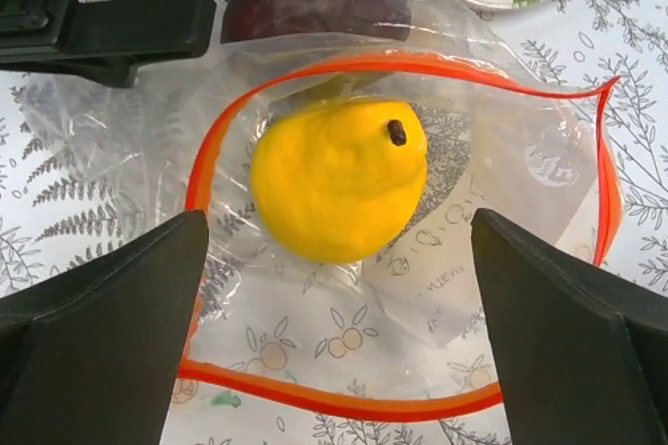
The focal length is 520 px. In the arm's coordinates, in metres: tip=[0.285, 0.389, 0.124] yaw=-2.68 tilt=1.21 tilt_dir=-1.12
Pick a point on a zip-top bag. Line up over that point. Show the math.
Zip-top bag: pixel (516, 163)
Spot straight below the gripper: (335, 255)
Offset right in the image ≈ 0.091 m
Offset up in the image ≈ 0.052 m
Image right, in the arm's axes = (cos(yaw), sin(yaw)) = (cos(-2.68), sin(-2.68)) = (-0.895, -0.445)
Image up, in the arm's axes = (-sin(yaw), cos(yaw)) = (0.445, -0.895)
Move = offset right × image right + offset up × image up = 0.091 × (-0.895, -0.445) + 0.052 × (0.445, -0.895) = (-0.058, -0.087) m
Target = tip + move = (0.285, 0.389) + (-0.058, -0.087) = (0.227, 0.302) m
Distance to move = √((-0.058)² + (-0.087)²) = 0.105 m
Lined up to begin with (within 0.02 m)? 0.105 ≥ 0.02, so no
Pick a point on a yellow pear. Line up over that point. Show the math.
Yellow pear: pixel (337, 179)
Spot straight below the gripper: (335, 255)
Offset right in the image ≈ 0.000 m
Offset up in the image ≈ 0.025 m
Image right, in the arm's axes = (cos(yaw), sin(yaw)) = (cos(-2.68), sin(-2.68)) = (-0.895, -0.445)
Image up, in the arm's axes = (-sin(yaw), cos(yaw)) = (0.445, -0.895)
Move = offset right × image right + offset up × image up = 0.000 × (-0.895, -0.445) + 0.025 × (0.445, -0.895) = (0.011, -0.022) m
Target = tip + move = (0.285, 0.389) + (0.011, -0.022) = (0.296, 0.367) m
Distance to move = √(0.011² + (-0.022)²) = 0.025 m
Lined up to begin with (within 0.02 m)? 0.025 ≥ 0.02, so no
